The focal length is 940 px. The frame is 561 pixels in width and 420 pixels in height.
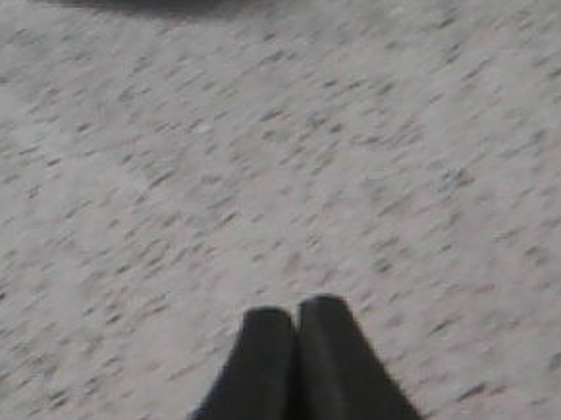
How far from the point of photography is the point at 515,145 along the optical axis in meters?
0.22

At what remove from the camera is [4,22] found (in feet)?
1.01

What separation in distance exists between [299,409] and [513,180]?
0.422ft

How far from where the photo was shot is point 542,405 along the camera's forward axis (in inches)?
6.71

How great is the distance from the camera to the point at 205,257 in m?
0.21

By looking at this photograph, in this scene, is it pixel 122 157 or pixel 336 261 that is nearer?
pixel 336 261

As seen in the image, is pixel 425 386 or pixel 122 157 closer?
pixel 425 386

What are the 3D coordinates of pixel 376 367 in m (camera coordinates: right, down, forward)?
(0.010, 0.016, 0.097)

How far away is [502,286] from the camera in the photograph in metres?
0.19

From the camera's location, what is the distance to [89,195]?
23.7 centimetres

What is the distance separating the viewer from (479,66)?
9.41 inches

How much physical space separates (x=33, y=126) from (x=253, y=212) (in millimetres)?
80

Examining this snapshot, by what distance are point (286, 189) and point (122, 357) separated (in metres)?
0.05

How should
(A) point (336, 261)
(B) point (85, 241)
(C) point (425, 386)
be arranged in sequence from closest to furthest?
(C) point (425, 386) < (A) point (336, 261) < (B) point (85, 241)

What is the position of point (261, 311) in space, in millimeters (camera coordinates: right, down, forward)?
(-2, 12, 114)

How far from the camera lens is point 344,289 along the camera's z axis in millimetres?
198

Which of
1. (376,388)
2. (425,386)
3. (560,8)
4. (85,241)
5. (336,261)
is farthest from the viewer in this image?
(560,8)

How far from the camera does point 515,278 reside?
0.19 m

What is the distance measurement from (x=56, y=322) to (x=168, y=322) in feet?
0.09

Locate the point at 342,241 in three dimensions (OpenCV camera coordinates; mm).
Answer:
(14, 7, 208)

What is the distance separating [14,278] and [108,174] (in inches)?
1.40

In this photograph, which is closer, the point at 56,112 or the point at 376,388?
the point at 376,388
